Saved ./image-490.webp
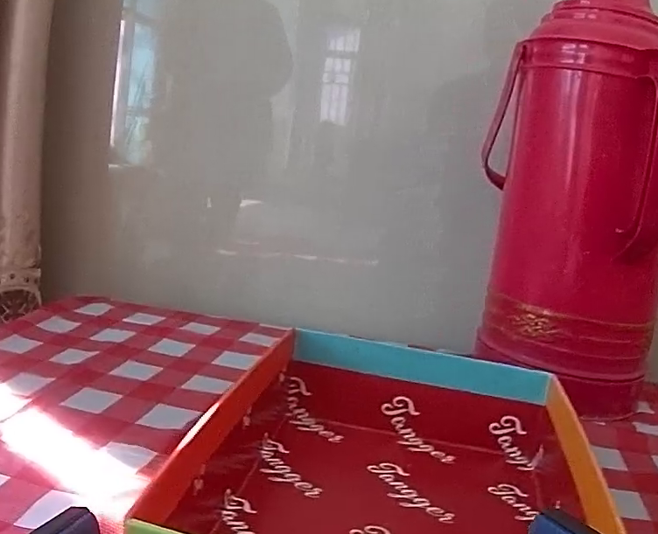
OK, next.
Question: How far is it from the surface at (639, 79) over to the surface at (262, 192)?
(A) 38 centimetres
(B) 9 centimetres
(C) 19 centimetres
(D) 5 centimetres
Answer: (A)

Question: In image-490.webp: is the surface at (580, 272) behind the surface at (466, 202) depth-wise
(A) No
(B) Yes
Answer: (A)

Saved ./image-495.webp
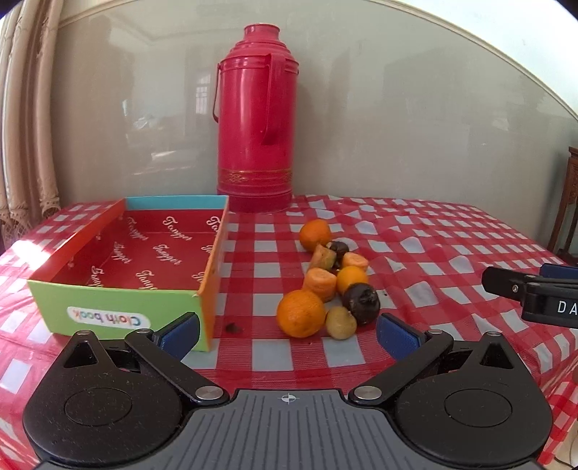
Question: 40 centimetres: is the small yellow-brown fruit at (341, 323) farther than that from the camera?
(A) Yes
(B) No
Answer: (B)

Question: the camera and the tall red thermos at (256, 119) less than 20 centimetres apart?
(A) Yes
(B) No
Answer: (B)

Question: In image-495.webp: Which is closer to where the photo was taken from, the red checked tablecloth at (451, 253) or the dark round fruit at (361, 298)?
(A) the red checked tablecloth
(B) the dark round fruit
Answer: (B)

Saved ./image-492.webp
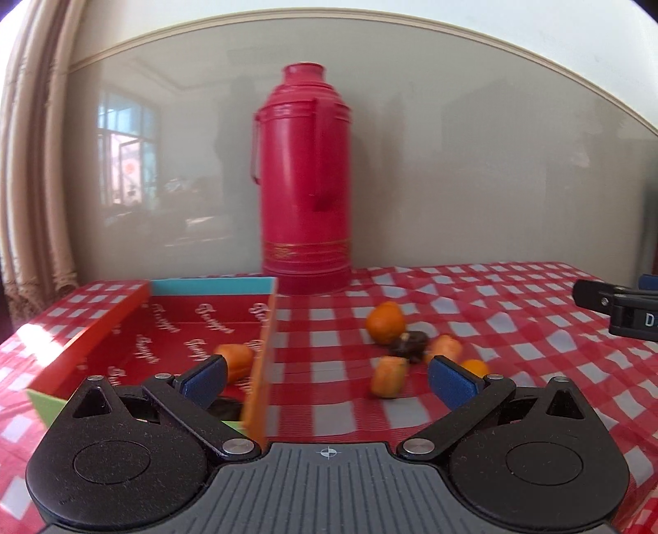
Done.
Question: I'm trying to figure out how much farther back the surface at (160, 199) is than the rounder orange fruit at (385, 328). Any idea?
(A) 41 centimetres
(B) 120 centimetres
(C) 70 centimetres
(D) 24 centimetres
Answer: (D)

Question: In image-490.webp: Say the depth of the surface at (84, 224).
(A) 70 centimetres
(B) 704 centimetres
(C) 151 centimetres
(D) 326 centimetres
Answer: (A)

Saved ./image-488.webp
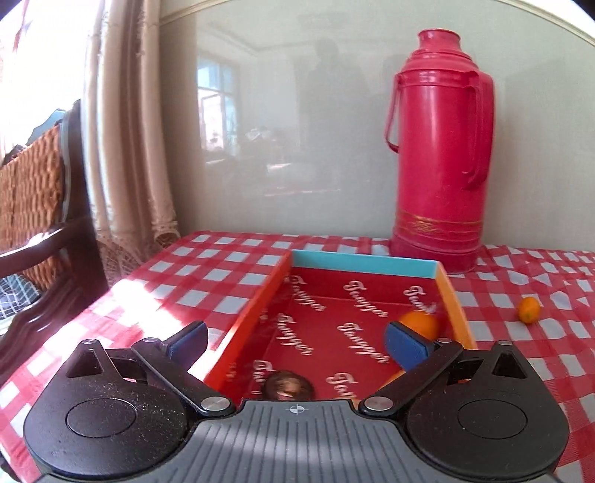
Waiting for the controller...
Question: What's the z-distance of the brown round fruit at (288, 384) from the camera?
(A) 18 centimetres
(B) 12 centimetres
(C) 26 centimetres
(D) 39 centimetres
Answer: (A)

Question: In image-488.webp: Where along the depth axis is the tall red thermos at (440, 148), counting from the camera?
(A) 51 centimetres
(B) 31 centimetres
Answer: (B)

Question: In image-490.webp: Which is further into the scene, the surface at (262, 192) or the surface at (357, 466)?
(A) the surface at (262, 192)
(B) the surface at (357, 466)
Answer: (A)

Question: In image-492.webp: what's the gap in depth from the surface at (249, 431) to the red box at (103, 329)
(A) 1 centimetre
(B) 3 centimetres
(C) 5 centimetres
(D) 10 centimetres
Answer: (D)

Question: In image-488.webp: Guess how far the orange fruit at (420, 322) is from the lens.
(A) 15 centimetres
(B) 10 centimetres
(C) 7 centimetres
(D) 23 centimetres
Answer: (D)

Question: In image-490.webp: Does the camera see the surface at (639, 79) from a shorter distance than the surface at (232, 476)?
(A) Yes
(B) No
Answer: (B)

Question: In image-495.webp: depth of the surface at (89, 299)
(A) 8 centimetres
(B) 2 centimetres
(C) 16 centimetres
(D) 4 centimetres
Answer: (C)

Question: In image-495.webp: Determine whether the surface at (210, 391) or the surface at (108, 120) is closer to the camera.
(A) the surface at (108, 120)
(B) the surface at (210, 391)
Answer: (B)

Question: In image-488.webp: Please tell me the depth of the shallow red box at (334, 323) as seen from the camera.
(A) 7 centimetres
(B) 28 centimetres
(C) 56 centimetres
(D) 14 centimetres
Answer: (B)

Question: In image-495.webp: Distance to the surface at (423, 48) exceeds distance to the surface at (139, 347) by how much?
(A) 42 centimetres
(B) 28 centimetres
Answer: (A)

